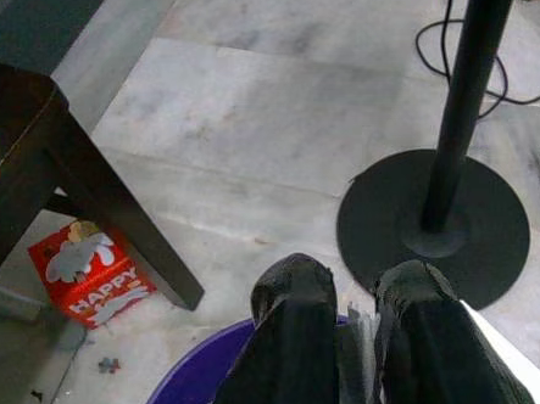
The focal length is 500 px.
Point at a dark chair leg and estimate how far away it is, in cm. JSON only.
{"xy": [89, 181], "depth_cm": 44.3}
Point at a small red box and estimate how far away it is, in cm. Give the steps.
Pixel: (89, 276)
Opposite edges: (62, 228), (115, 313)
Size in the image = sqrt((115 - 62)^2 + (313 - 228)^2) = 100 px
Actual size ≈ 14.1 cm
Depth = focal length * actual size / size in the image = 500 * 14.1 / 100 = 70.5 cm
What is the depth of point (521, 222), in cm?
74.4
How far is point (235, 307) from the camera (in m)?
0.745
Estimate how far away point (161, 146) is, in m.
0.881
